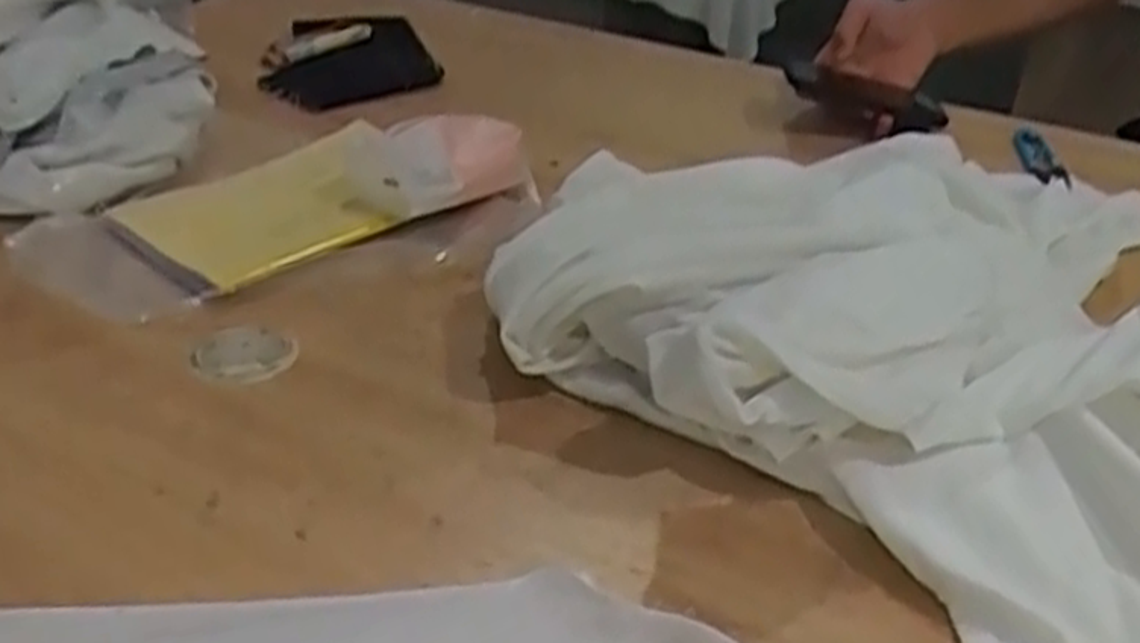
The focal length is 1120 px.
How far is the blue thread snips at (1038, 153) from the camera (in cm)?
95.1
